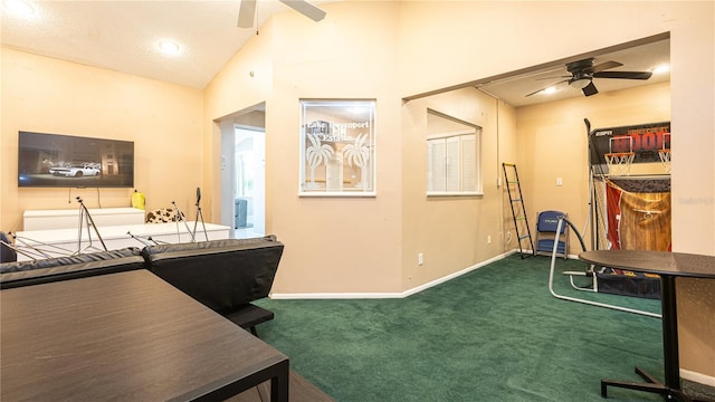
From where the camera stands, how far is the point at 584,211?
5.14m

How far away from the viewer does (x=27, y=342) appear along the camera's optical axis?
714 millimetres

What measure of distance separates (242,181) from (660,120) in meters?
8.73

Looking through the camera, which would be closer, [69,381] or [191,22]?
[69,381]

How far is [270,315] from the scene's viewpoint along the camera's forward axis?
2240mm

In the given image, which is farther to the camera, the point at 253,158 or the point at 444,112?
the point at 253,158

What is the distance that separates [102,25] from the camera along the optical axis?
3412 millimetres

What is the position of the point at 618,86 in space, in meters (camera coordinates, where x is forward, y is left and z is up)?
(4.67, -3.92, 1.72)

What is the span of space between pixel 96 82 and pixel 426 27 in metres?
4.34

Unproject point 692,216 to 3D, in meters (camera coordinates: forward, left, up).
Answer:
(1.82, -1.96, -0.09)

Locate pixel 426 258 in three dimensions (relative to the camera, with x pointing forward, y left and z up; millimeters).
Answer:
(3715, -821, -688)

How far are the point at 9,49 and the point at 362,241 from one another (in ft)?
15.4

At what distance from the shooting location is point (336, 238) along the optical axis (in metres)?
3.37

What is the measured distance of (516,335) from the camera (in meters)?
2.45

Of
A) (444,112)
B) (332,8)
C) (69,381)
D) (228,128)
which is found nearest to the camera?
(69,381)

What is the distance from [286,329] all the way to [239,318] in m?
0.50

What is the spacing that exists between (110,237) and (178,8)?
2383mm

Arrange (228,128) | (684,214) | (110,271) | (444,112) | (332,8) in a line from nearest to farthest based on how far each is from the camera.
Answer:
1. (110,271)
2. (684,214)
3. (332,8)
4. (444,112)
5. (228,128)

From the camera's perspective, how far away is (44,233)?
2.99m

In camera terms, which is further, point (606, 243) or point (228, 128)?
point (228, 128)

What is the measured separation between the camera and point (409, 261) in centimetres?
348

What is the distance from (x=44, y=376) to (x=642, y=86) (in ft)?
21.6

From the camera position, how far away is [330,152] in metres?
3.46
